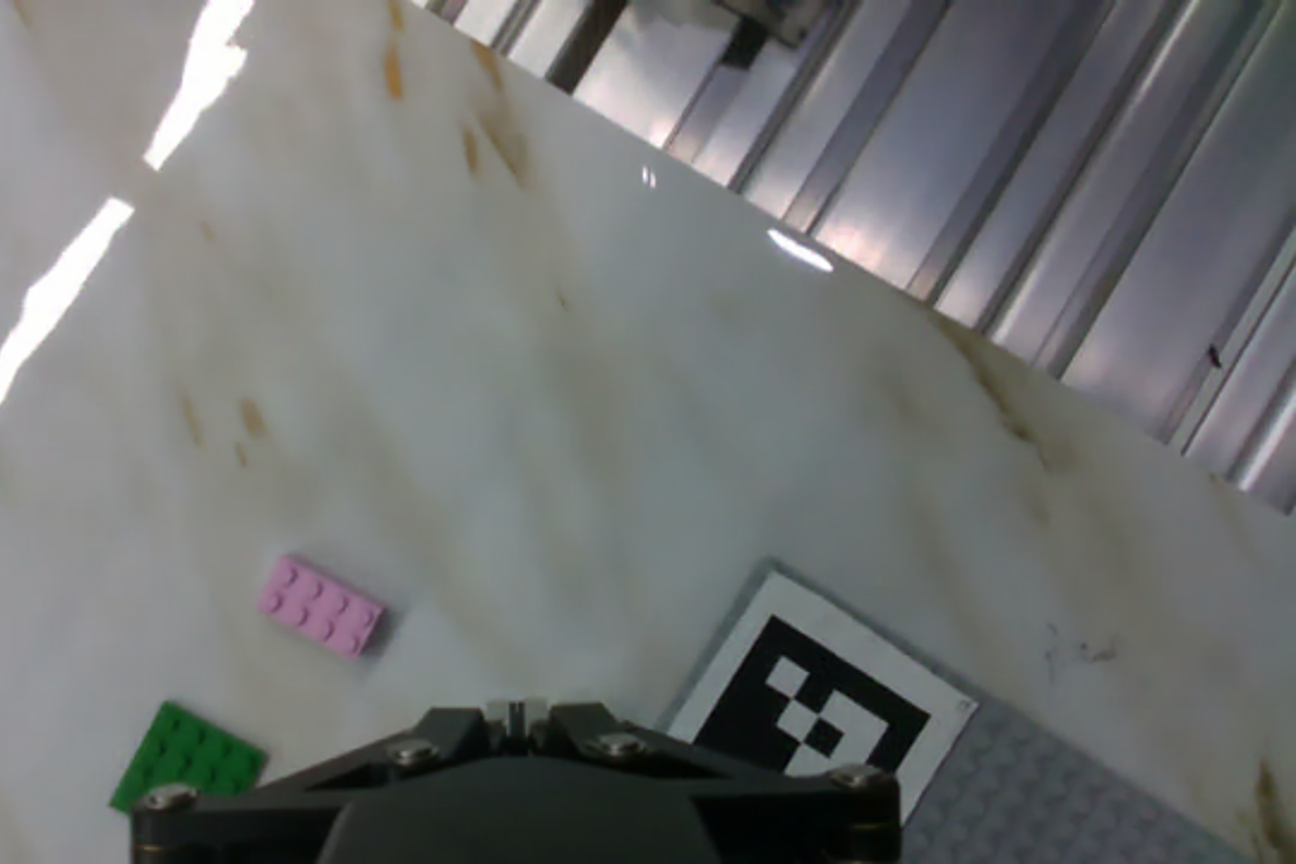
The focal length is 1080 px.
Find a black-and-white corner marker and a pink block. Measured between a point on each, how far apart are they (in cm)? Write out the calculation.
Black-and-white corner marker: at (819, 697), depth ≈ 29.6 cm
Pink block: at (325, 608), depth ≈ 29.4 cm
Gap in the image plane ≈ 13.7 cm
Depth gap = 29.6 - 29.4 = 0.2 cm
Total distance = √(gap in the image plane² + depth gap²) = √(13.7² + 0.2²) = 13.7 cm
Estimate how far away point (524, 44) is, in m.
0.314
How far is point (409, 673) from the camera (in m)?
0.302
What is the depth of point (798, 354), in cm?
30.5
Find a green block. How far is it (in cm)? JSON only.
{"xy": [190, 757], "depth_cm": 29.9}
